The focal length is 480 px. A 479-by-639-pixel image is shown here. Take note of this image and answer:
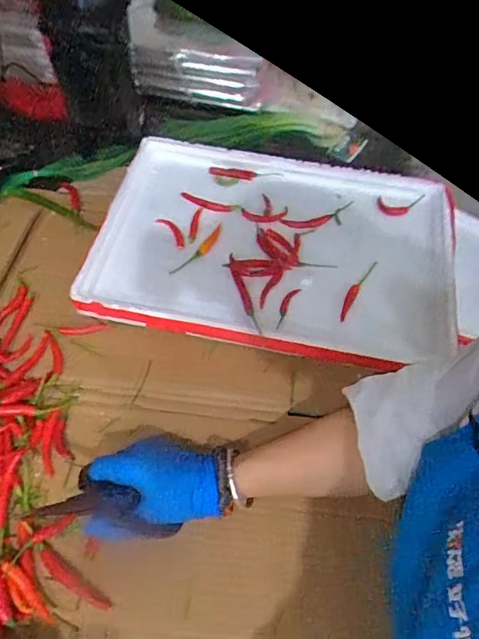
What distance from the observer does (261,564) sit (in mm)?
450

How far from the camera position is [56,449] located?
1.615 feet

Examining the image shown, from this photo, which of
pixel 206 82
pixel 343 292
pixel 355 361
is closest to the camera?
pixel 355 361

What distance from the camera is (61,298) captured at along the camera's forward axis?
1.956 ft

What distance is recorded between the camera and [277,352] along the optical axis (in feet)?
1.77

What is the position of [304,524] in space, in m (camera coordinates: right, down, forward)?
(0.063, 0.198, 0.468)

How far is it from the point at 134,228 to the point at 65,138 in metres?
0.32

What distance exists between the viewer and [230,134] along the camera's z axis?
80.6 cm

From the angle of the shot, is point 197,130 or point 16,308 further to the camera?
point 197,130

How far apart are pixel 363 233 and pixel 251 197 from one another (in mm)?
160

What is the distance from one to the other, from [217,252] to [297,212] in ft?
0.44

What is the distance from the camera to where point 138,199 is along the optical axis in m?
0.66

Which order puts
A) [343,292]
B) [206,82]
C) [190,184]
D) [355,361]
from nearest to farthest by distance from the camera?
[355,361]
[343,292]
[190,184]
[206,82]

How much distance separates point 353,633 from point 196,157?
604 mm

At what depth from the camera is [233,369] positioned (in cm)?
54.0

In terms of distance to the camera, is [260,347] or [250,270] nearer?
[260,347]

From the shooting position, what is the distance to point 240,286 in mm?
582

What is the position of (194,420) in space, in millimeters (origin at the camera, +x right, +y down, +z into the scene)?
(-49, 110, 525)

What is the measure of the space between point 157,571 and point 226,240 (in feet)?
1.23

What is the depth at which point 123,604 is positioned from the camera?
0.43m

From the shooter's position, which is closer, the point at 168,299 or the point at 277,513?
the point at 277,513

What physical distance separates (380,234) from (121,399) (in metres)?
0.39

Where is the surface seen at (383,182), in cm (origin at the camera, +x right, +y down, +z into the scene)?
(20.3, -19.3, 68.3)
